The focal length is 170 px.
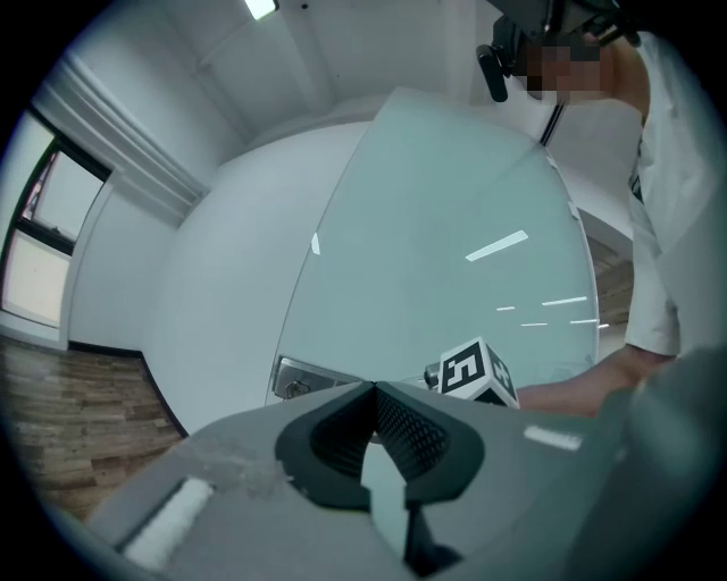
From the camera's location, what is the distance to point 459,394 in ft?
0.420

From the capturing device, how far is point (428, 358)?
0.400 metres

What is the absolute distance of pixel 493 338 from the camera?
376 millimetres

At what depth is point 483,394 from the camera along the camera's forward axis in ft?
0.377

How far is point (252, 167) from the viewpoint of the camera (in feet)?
3.294

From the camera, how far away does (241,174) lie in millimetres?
1034

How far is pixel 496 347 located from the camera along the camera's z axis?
36.8cm
